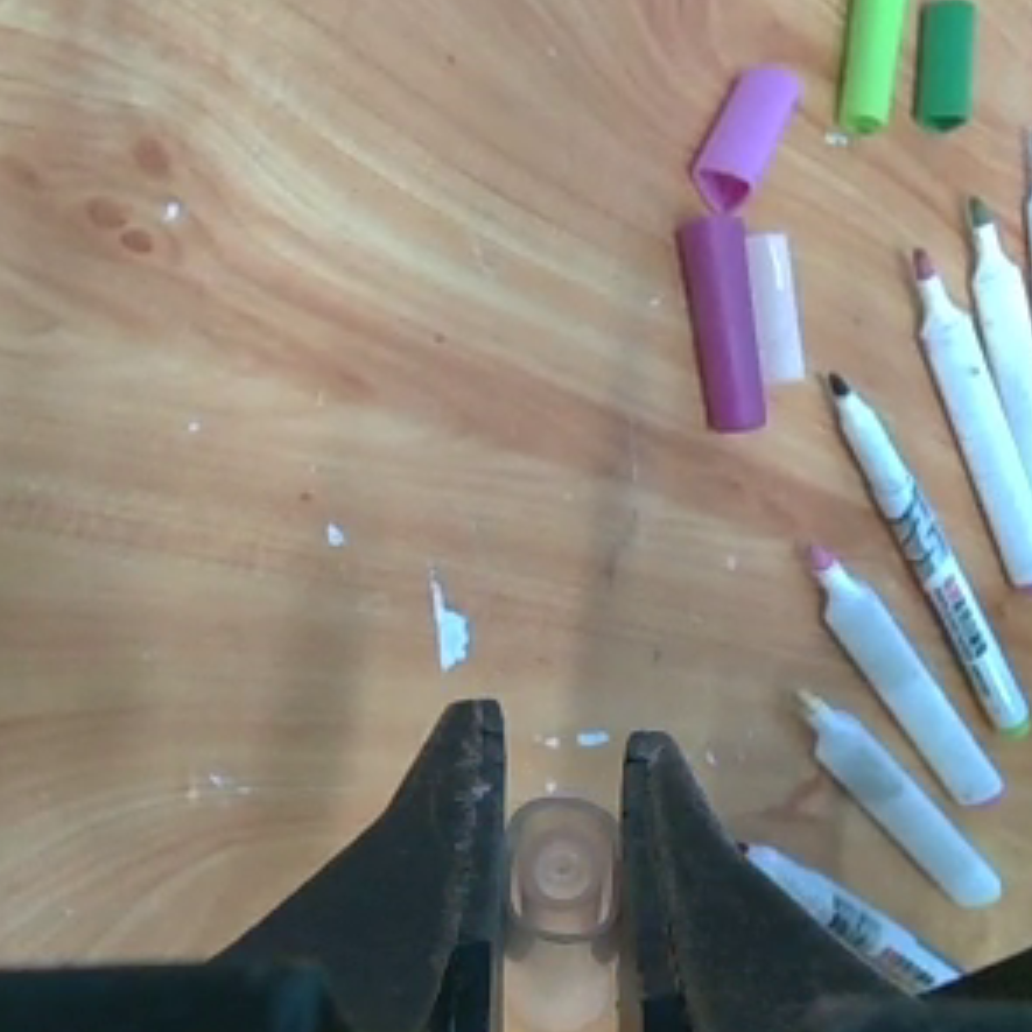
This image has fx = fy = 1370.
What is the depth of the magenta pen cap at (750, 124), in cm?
28.3
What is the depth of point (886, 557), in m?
0.333
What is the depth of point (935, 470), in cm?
35.1
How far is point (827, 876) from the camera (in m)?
0.314
